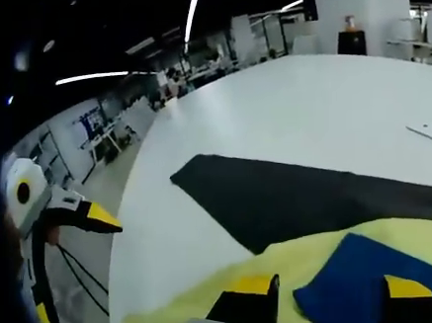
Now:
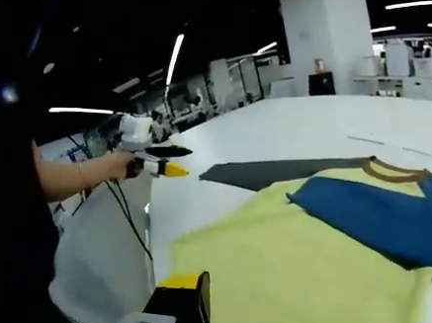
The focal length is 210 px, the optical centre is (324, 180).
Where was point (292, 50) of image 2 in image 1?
[319, 7]
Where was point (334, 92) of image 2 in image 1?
[365, 53]
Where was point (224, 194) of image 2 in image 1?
[194, 232]
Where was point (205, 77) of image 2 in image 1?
[226, 33]
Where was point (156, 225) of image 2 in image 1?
[115, 263]
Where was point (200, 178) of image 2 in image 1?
[172, 182]
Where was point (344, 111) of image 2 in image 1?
[389, 79]
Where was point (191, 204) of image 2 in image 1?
[152, 238]
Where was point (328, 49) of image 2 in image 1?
[360, 8]
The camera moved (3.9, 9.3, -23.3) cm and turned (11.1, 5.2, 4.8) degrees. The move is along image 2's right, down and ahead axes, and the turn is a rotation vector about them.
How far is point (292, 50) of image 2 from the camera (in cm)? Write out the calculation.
Match in image 1: (319, 7)
Lens distortion: too large to triangulate
Depth by eye ≈ 303.3 cm
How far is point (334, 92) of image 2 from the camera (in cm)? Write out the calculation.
Match in image 1: (365, 53)
Lens distortion: too large to triangulate
Depth by eye ≈ 286.2 cm
